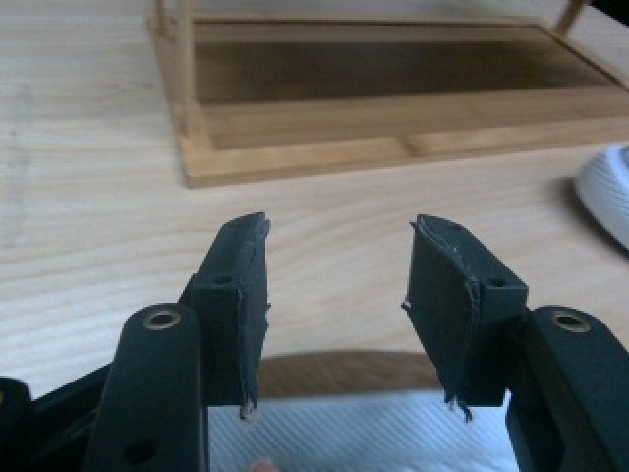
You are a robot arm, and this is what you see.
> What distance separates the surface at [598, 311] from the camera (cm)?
Approximately 24.0 cm.
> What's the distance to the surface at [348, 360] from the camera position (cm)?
Approximately 18.2 cm.
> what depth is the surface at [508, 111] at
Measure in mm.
I'd say 369 mm.
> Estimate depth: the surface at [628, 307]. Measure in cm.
That's 24.6 cm.
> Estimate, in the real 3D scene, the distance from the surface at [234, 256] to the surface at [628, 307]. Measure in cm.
They're about 25.5 cm apart.
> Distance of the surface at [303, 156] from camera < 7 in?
no
